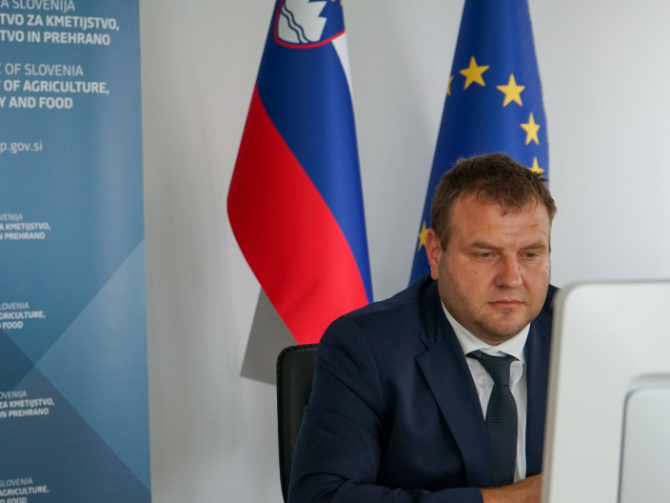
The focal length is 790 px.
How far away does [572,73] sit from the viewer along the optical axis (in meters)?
3.64

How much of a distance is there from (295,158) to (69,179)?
76 centimetres

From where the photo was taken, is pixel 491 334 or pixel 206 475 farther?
pixel 206 475

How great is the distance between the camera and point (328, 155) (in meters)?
2.77

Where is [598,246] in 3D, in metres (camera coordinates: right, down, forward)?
(1.22, -0.02, 3.72)

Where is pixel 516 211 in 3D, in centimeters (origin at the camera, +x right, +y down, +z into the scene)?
(35, -8, 155)

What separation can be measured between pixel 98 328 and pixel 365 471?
140cm

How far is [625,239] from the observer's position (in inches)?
148

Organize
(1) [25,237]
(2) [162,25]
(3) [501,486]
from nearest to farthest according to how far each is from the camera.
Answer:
(3) [501,486]
(1) [25,237]
(2) [162,25]

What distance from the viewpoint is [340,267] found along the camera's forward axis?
9.08 ft

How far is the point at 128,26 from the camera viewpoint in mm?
2555

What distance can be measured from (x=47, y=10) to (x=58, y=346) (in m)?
1.07

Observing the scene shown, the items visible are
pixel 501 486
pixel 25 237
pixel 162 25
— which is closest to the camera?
pixel 501 486

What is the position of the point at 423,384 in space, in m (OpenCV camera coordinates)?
(0.17, 0.26, 1.54)

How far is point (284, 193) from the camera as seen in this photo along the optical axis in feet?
9.08

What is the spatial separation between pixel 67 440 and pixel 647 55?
3.00 metres

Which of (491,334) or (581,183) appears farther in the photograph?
(581,183)

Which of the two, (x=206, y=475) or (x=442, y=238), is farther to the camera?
(x=206, y=475)

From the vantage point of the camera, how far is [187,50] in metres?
3.28

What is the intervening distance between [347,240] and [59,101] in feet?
3.50

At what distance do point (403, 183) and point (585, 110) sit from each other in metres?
0.92

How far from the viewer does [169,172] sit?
10.8 feet

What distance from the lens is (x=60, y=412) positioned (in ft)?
8.19
